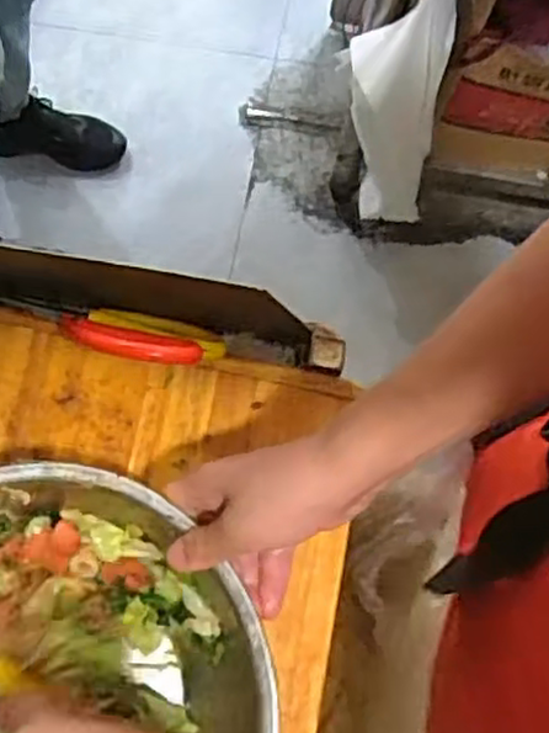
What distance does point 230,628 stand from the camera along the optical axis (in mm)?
537

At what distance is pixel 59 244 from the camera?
58.16 inches

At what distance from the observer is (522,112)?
121.4cm

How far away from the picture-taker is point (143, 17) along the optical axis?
5.263ft

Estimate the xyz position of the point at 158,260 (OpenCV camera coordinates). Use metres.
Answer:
(-0.224, -0.204, 1.578)

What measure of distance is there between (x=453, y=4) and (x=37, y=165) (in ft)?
2.50

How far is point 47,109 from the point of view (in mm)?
1441

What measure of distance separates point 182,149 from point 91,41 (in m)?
0.28

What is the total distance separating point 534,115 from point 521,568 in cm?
89.3

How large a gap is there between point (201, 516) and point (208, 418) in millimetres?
121

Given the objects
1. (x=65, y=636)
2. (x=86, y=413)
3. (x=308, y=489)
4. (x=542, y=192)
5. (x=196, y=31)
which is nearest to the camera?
(x=308, y=489)

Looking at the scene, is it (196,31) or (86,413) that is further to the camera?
(196,31)

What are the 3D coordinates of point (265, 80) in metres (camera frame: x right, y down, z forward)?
(-0.021, -0.569, 1.639)

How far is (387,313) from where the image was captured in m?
1.53

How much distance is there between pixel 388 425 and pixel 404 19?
2.470 ft

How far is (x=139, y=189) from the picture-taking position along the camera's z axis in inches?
60.50

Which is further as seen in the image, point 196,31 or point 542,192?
point 196,31

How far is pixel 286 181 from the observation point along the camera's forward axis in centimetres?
155.4

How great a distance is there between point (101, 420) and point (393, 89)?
71.3 centimetres

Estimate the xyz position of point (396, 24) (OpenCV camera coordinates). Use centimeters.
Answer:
(14.9, -42.4, 102.9)

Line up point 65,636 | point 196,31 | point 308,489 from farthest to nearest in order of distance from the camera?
1. point 196,31
2. point 65,636
3. point 308,489

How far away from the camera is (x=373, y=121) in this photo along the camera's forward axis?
1156 millimetres

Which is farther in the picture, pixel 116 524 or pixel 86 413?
pixel 86 413
